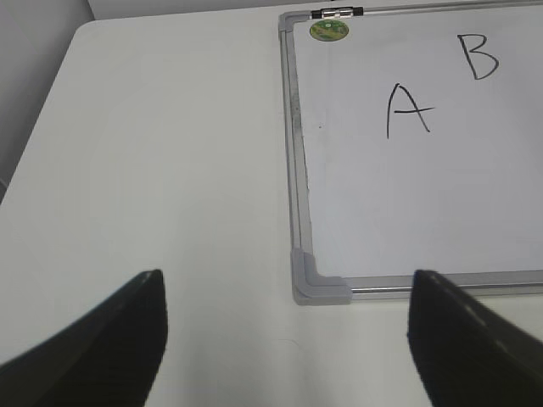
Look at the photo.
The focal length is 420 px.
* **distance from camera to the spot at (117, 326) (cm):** 8.9
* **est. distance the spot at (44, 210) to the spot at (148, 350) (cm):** 39.0
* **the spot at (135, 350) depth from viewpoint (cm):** 9.9
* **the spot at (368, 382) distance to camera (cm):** 31.7
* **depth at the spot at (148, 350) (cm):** 10.7
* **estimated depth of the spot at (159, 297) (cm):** 11.4
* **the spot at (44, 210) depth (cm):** 43.8
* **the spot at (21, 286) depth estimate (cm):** 38.6
